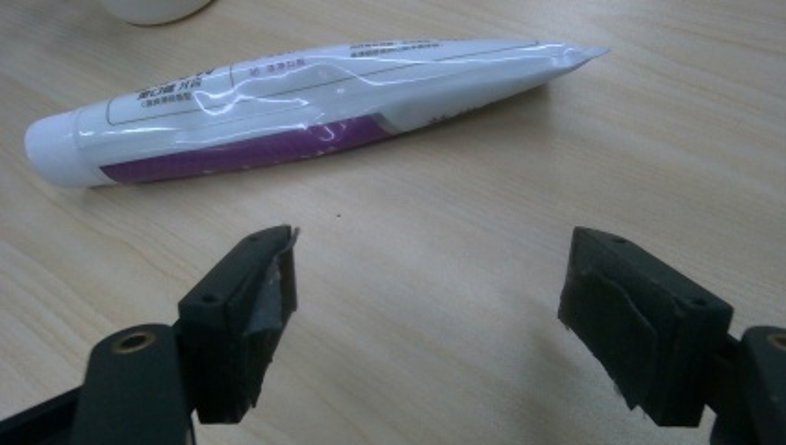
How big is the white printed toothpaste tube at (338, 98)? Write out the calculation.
Physical size ≈ 20.0 cm
Endpoints: (29, 153), (604, 51)
Size in pixels = √((604 − 29)² + (153 − 51)²) = 584 px
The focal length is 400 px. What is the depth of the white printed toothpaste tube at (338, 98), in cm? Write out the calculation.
Distance = focal length × physical size / size in pixels = 400 × 20.0 / 584 = 13.7 cm
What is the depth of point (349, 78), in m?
0.139
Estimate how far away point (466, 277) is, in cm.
12.9
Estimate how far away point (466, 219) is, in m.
0.138
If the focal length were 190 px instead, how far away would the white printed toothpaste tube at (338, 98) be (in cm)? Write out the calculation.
Distance = focal length × physical size / size in pixels = 190 × 20.0 / 584 = 6.5 cm
